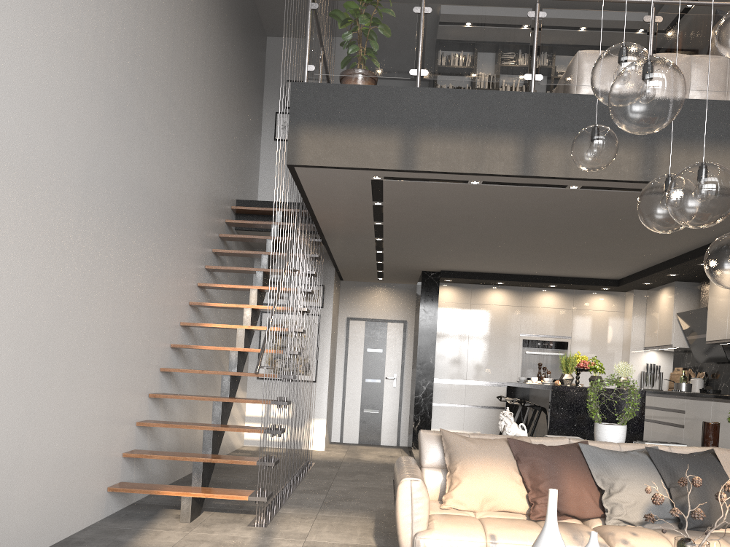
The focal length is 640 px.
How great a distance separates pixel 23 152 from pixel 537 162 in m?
3.28

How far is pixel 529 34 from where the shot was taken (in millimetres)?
4985

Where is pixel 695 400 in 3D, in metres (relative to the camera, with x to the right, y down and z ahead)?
(3.62, 1.38, 6.87)

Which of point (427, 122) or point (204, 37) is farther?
point (204, 37)

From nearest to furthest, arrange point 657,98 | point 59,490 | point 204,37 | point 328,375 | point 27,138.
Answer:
point 657,98 → point 27,138 → point 59,490 → point 204,37 → point 328,375

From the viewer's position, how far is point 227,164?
7806 millimetres

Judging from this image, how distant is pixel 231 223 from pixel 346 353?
3.43 meters

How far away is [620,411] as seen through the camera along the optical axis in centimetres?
599

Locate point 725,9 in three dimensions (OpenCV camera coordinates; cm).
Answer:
(430, -310, 824)

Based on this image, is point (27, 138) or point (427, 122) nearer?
point (27, 138)

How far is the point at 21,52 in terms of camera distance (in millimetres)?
3529

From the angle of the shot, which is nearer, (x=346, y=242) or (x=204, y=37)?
(x=204, y=37)

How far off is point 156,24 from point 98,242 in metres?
2.07

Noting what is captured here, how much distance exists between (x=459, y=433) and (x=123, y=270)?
273cm

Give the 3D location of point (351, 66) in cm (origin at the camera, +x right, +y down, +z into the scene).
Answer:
(-10, -150, 499)

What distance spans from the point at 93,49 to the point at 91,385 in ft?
7.14

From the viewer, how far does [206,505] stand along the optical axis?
5.03 m

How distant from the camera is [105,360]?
14.7 feet

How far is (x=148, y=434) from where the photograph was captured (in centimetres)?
529

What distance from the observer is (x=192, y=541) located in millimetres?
3946

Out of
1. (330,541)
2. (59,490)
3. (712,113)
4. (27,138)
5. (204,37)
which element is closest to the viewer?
(27,138)

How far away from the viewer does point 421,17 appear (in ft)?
16.5

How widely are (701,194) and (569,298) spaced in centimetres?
724
